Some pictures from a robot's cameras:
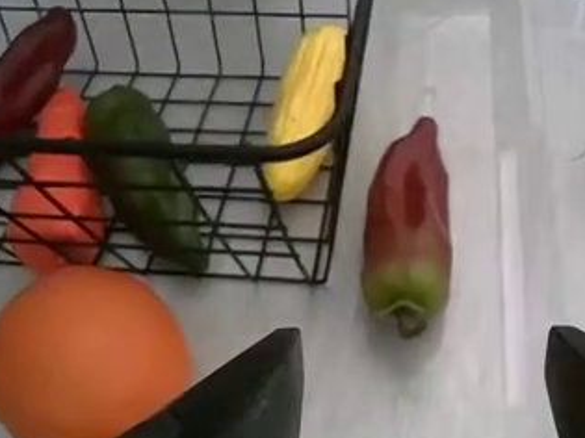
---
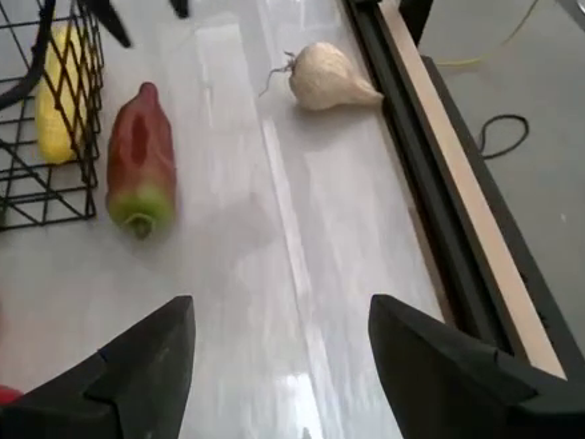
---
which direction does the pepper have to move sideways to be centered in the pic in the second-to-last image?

left

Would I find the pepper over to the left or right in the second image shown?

left

